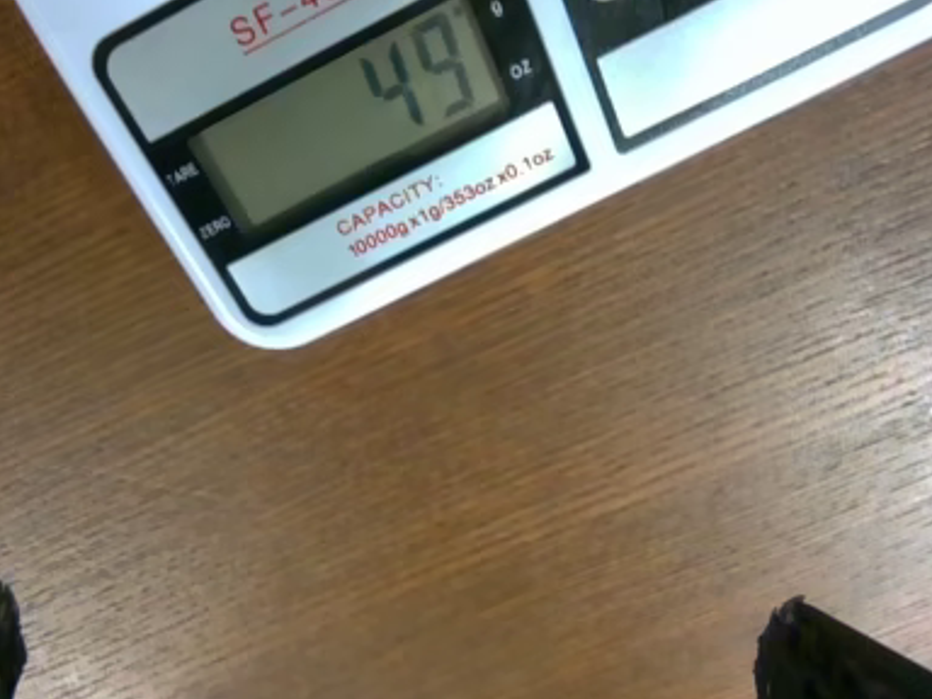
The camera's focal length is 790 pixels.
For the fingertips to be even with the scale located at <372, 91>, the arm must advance 7 centimeters.
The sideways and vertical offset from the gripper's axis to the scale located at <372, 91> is 1 centimeter left and 5 centimeters up.
